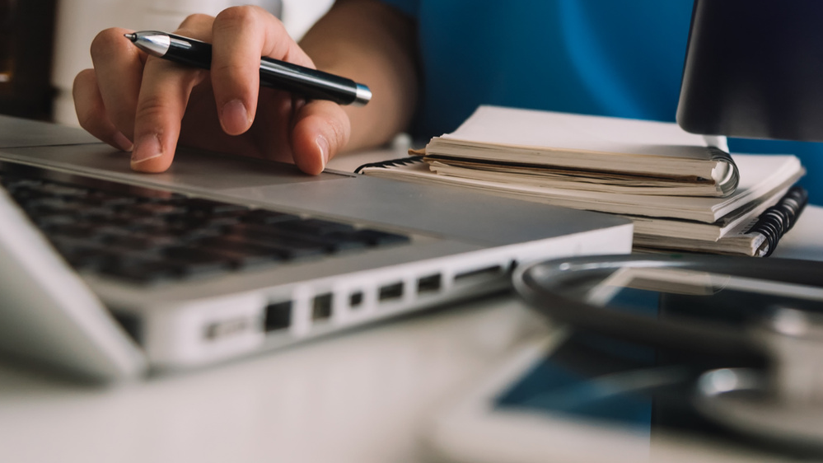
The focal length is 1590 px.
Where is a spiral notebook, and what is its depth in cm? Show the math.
Position in the image: (618, 175)
Opposite edges: (365, 165), (801, 206)
Apparent size = √((801 - 365)² + (206 - 165)²) = 438 px
True size ≈ 20.8 cm
Distance = focal length × true size / apparent size = 1590 × 20.8 / 438 = 75.5 cm
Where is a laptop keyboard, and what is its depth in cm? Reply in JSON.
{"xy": [170, 228], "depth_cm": 54.8}
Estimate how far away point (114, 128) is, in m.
0.765
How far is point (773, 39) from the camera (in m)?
0.763
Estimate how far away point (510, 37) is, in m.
1.121
